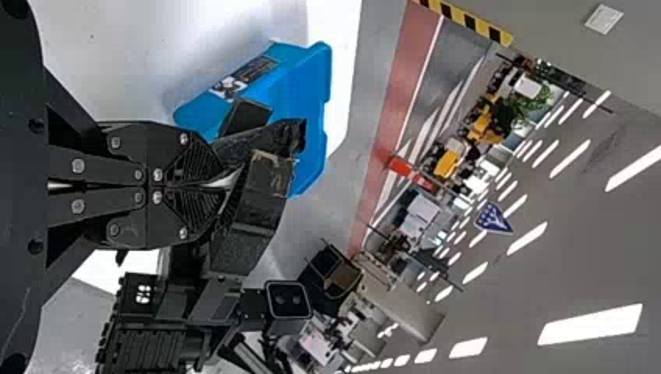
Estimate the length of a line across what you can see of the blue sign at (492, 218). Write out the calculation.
Real size ≈ 44.1 cm
Edge pixels: (480, 213), (511, 228)
Size in the image = √((511 − 480)² + (228 − 213)²) = 34 px
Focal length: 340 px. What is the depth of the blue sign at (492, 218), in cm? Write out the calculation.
Distance = focal length × real size ÷ size in the image = 340 × 44.1 ÷ 34 = 441.0 cm
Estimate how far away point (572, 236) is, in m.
4.325
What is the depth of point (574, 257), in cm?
398.9
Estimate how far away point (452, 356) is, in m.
4.906
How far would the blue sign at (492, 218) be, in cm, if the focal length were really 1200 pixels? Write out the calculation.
Distance = focal length × real size ÷ size in the image = 1200 × 44.1 ÷ 34 = 1556.5 cm
